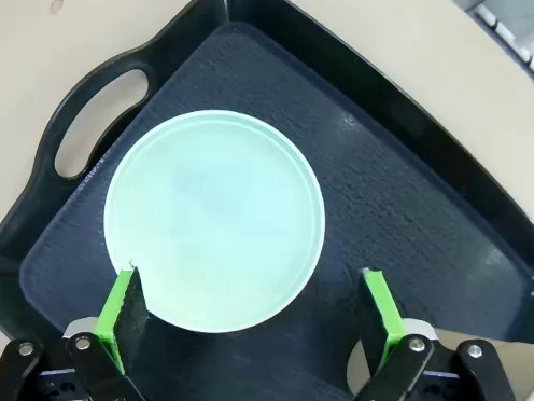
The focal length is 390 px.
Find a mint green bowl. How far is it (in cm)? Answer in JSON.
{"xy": [214, 207], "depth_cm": 19.6}
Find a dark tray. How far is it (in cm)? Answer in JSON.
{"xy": [416, 211], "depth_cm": 26.9}
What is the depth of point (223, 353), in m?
0.235
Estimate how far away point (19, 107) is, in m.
0.244
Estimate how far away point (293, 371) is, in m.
0.239
